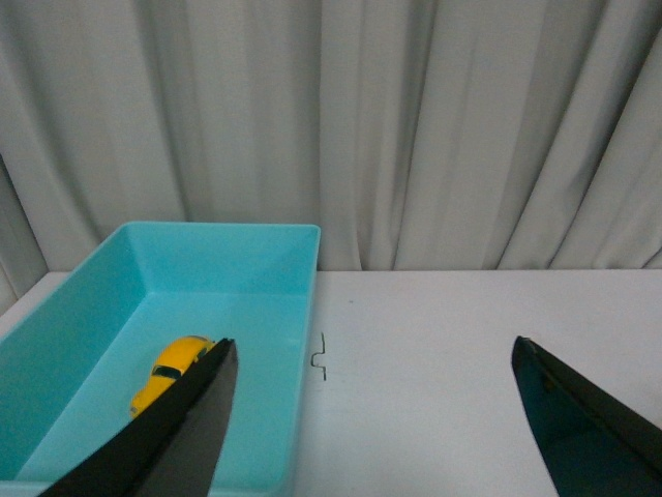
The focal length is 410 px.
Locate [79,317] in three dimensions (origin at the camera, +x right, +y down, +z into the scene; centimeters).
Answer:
(-25.4, 6.3, 41.3)

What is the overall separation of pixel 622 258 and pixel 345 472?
0.53 meters

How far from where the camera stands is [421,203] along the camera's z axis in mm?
533

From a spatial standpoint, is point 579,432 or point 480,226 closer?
point 579,432

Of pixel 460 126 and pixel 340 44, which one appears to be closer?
pixel 340 44

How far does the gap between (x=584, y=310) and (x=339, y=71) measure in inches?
16.87

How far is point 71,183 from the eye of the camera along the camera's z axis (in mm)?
518

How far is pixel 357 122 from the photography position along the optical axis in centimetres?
46.7

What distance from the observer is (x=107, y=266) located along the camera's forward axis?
18.25 inches

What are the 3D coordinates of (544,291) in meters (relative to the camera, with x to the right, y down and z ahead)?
(0.296, 0.051, 0.567)

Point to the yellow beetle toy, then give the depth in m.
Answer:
(168,369), 0.377 m

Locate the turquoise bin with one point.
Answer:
(260,238)

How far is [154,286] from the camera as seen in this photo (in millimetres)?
546

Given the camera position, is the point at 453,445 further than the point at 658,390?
No

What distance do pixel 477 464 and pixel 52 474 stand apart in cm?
35.4

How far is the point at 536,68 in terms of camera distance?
17.74 inches

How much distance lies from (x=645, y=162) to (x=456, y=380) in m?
0.35

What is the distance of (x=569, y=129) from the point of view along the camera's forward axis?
1.557ft

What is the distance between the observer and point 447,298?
0.55 meters
